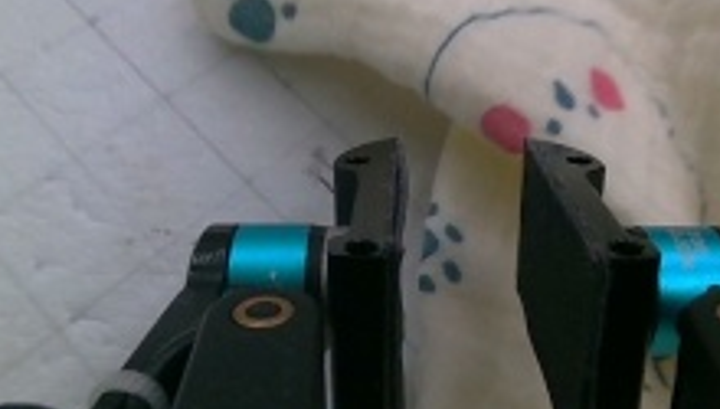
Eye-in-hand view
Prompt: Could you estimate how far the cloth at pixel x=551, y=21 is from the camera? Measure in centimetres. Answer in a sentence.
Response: From where the picture was taken, the cloth at pixel x=551, y=21 is about 14.0 centimetres away.

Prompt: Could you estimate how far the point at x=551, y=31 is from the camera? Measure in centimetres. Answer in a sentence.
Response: From where the picture was taken, the point at x=551, y=31 is about 13.7 centimetres away.

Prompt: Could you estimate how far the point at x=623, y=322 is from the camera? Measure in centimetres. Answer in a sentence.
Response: From where the picture was taken, the point at x=623, y=322 is about 7.5 centimetres away.

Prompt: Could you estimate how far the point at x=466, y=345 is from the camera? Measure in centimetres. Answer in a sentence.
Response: From where the picture was taken, the point at x=466, y=345 is about 10.7 centimetres away.

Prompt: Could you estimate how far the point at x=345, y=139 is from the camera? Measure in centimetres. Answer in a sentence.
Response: From where the picture was taken, the point at x=345, y=139 is about 12.6 centimetres away.

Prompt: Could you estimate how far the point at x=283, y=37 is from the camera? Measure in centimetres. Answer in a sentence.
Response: From where the picture was taken, the point at x=283, y=37 is about 12.8 centimetres away.

